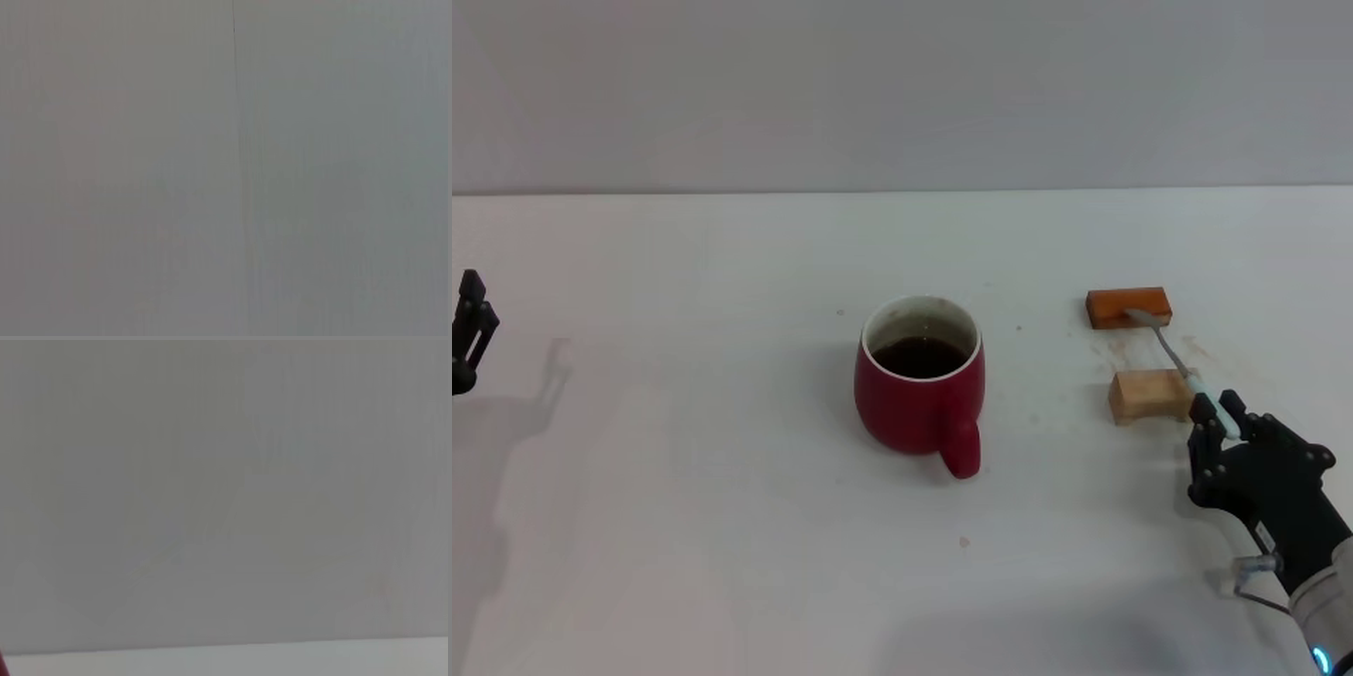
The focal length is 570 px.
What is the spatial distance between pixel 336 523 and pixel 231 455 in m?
0.100

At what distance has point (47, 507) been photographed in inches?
18.82

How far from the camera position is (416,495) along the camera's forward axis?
438 mm

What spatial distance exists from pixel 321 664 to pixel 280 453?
0.536 feet

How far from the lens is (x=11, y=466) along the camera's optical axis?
0.474m

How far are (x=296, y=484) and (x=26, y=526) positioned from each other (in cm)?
22.7

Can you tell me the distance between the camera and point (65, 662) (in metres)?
0.483

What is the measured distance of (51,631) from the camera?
1.651ft

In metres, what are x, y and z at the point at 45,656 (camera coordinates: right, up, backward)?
(-0.155, -0.130, -0.505)

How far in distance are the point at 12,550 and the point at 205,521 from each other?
167 mm

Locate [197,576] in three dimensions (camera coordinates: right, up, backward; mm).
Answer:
(-22, -57, -474)

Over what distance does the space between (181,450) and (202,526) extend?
0.210ft

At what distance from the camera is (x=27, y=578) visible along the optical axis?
49.5 cm

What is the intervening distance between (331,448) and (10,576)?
0.953ft

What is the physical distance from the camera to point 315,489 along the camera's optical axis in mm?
447

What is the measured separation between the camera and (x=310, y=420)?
1.428 ft

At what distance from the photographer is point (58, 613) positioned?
0.498 meters

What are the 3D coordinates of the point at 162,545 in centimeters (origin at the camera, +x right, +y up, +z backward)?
(-5.1, -3.1, -47.2)
